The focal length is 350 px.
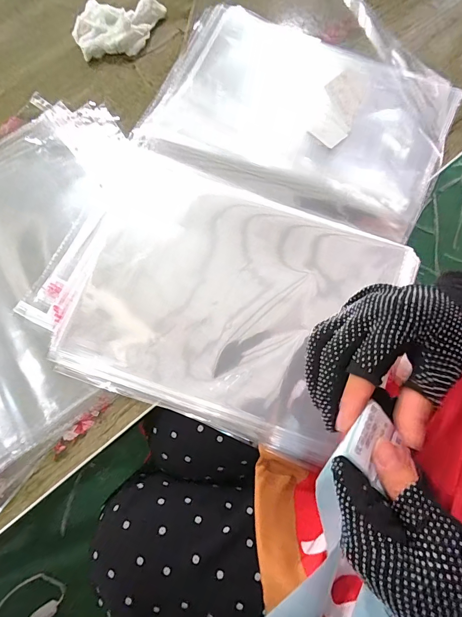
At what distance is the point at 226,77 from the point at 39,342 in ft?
1.208

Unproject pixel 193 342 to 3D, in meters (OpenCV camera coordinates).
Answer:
(-0.037, 0.033, 0.342)

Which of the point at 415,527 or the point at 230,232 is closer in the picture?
the point at 415,527

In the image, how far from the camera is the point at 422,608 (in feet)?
0.566

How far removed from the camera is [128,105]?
423 mm

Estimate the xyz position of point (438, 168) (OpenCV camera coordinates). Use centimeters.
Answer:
(22.5, -15.2, 38.2)

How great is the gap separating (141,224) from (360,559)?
333mm

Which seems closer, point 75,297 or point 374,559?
point 374,559

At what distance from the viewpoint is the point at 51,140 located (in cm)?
40.6

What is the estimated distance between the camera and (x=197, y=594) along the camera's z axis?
279mm

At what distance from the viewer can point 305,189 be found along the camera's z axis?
0.392 meters

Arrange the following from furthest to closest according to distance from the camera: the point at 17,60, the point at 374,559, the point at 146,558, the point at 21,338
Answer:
the point at 17,60 → the point at 21,338 → the point at 146,558 → the point at 374,559

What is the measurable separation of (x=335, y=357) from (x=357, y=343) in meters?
0.017

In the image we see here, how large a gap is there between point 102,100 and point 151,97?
5.8cm

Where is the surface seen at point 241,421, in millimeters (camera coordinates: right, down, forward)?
(10, 101, 315)

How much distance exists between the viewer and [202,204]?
0.376 metres

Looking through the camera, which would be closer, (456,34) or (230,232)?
(230,232)

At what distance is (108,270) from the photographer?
1.165 feet

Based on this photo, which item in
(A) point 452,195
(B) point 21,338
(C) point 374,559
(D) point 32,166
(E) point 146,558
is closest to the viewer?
(C) point 374,559

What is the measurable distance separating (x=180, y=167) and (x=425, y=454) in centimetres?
38.4

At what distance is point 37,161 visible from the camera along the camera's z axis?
40.1cm

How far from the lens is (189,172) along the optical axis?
0.387 metres

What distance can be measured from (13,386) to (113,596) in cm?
20.1
